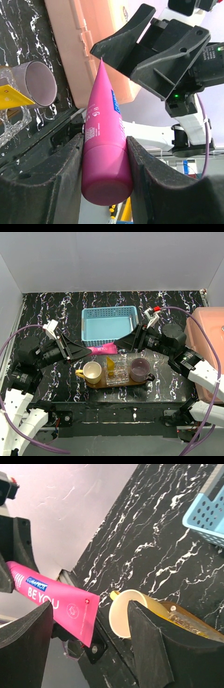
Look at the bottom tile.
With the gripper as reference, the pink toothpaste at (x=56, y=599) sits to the left.
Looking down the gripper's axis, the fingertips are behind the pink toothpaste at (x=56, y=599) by 21 mm.
